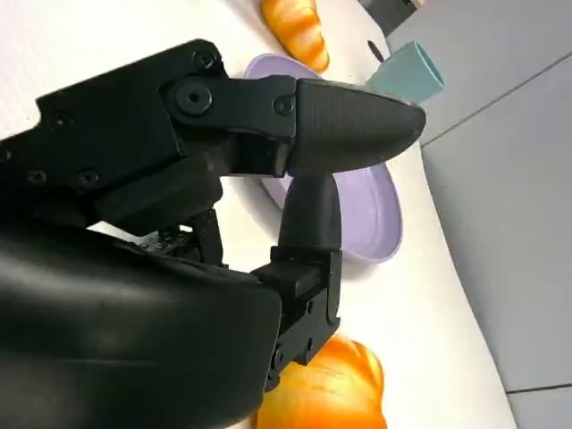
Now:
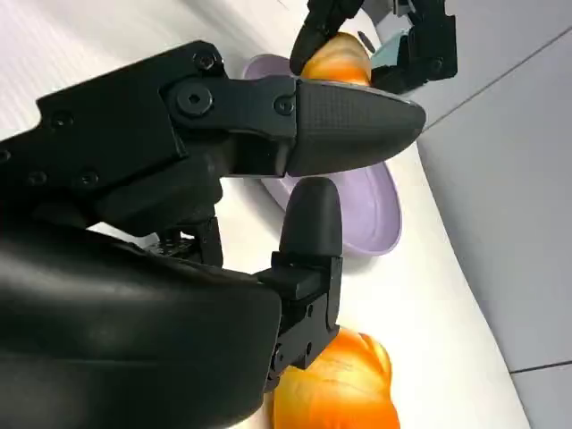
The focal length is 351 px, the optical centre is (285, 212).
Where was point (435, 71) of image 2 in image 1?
moved
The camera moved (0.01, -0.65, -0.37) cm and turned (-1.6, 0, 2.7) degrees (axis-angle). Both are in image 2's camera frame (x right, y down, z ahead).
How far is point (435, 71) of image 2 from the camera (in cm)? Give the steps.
Same point in image 1: it moved, so can't triangulate
Depth by eye ≈ 27.0 cm
